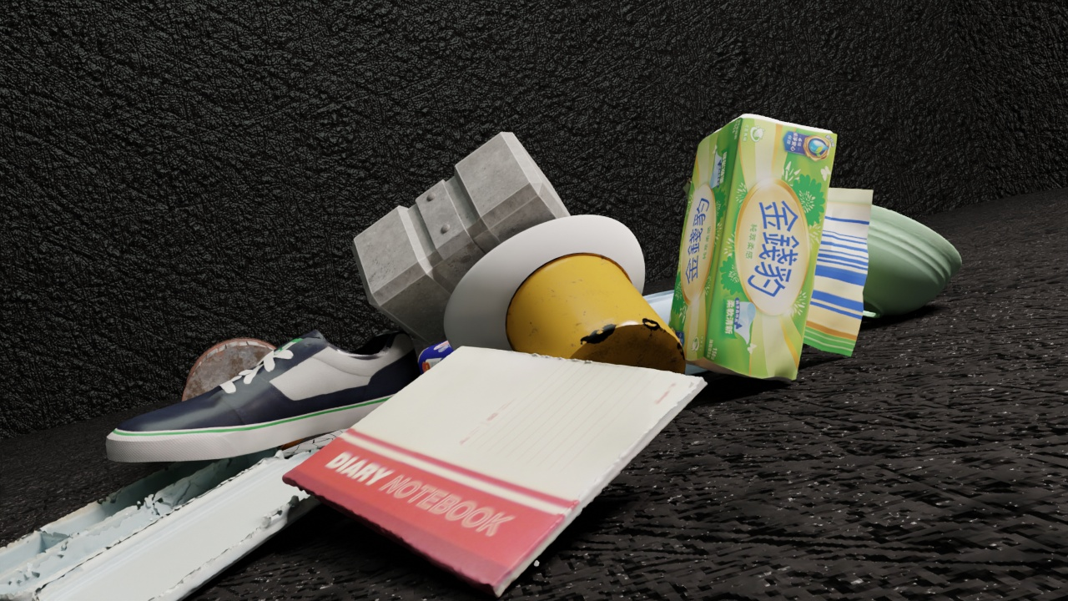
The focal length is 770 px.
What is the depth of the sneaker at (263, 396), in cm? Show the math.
Edges: (106, 440), (416, 356)
Actual span across the view ≈ 24.7 cm
Span in the image = sqrt((416 - 106)^2 + (440 - 356)^2) = 321 px
Depth = focal length * actual span / span in the image = 770 * 24.7 / 321 = 59.2 cm
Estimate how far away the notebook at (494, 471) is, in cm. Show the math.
Edges: (284, 479), (704, 383)
Actual span across the view ≈ 23.6 cm
Span in the image = sqrt((704 - 284)^2 + (479 - 383)^2) = 431 px
Depth = focal length * actual span / span in the image = 770 * 23.6 / 431 = 42.2 cm
